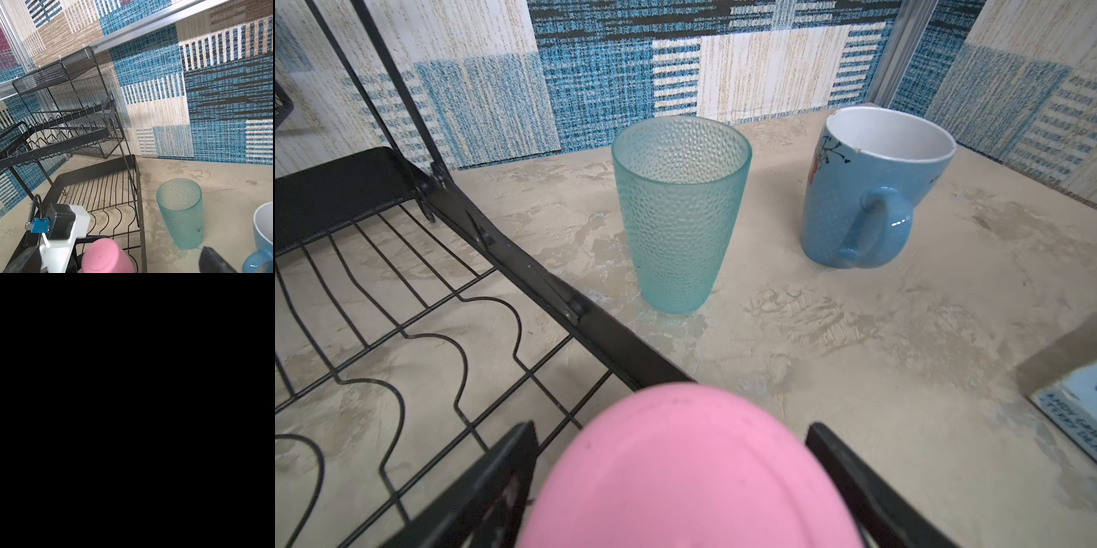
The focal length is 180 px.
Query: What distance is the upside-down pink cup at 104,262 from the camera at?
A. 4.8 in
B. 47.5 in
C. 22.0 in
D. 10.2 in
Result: D
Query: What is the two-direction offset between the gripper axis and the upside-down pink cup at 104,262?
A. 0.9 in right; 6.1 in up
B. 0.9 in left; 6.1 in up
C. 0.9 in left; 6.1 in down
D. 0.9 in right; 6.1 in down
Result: C
